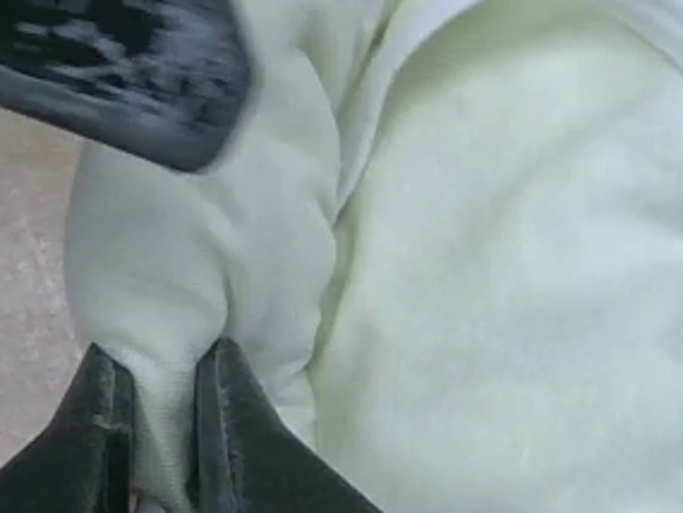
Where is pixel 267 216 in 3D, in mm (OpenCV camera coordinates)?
(-10, -5, 138)

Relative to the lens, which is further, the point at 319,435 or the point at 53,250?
the point at 53,250

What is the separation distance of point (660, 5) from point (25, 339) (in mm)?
111

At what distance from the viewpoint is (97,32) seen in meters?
0.090

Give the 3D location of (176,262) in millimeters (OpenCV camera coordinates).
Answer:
(-21, 1, 131)

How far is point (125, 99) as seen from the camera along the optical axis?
3.70 inches

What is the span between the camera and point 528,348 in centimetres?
14.8

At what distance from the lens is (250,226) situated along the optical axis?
0.136 metres

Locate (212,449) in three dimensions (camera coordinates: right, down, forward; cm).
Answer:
(-1.3, 1.9, 10.2)

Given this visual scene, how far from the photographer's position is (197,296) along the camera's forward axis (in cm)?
13.2

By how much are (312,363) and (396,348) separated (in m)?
0.012

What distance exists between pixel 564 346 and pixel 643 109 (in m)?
0.037

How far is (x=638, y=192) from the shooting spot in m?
0.152

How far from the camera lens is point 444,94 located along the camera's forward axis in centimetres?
16.0

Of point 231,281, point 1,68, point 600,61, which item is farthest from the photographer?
point 600,61

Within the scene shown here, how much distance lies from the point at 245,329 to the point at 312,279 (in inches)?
0.53

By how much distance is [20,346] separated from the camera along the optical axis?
0.169 metres

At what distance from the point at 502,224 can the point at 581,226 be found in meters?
0.011

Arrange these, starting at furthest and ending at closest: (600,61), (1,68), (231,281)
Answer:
(600,61) → (231,281) → (1,68)

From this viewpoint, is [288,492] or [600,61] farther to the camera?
[600,61]

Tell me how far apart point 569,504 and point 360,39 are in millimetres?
73

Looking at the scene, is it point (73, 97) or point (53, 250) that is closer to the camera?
point (73, 97)

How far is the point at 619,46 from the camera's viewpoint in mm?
159
